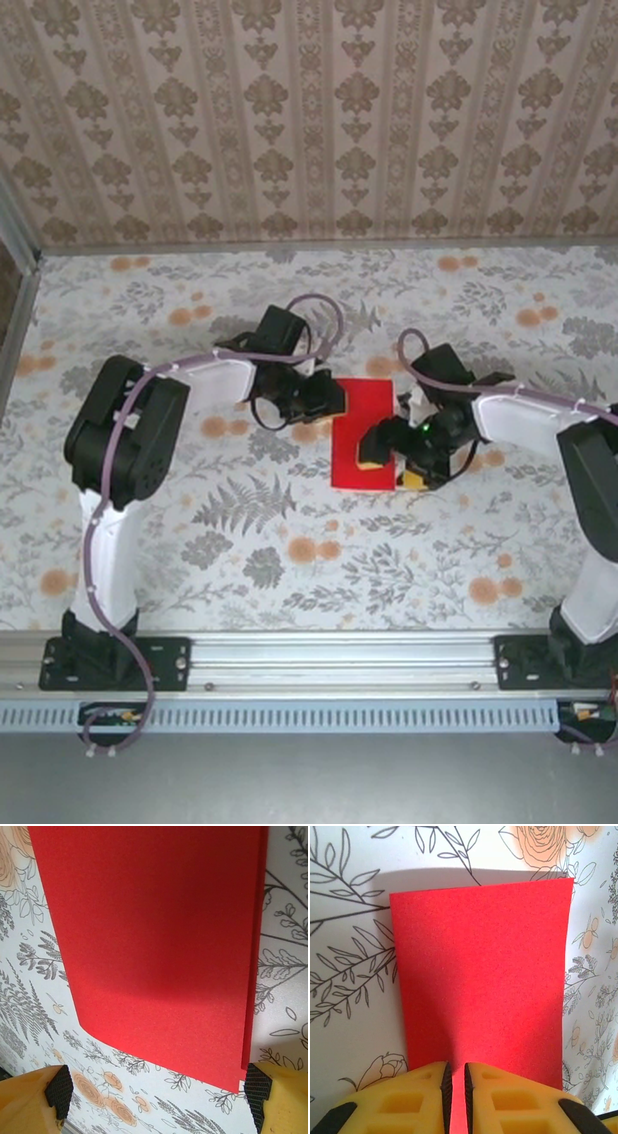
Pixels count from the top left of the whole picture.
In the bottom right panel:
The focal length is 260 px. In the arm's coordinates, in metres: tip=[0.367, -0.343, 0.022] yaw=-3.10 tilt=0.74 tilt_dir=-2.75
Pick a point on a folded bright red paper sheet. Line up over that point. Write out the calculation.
Folded bright red paper sheet: at (480, 978)
Going straight down, the gripper lands at: (454, 1071)
Error right in the picture ≈ 0.010 m
Error up in the picture ≈ 0.034 m
Picture right, in the arm's axes = (cos(yaw), sin(yaw)) = (cos(-3.10), sin(-3.10)) = (-0.999, -0.042)
Picture up, in the arm's axes = (-sin(yaw), cos(yaw)) = (0.042, -0.999)
Move = error right × picture right + error up × picture up = 0.010 × (-0.999, -0.042) + 0.034 × (0.042, -0.999) = (-0.009, -0.034) m
Goal = tip + move = (0.367, -0.343) + (-0.009, -0.034) = (0.358, -0.377) m
Length of the move = √((-0.009)² + (-0.034)²) = 0.035 m
Lined up before the move (within 0.02 m)? 0.035 ≥ 0.02, so no
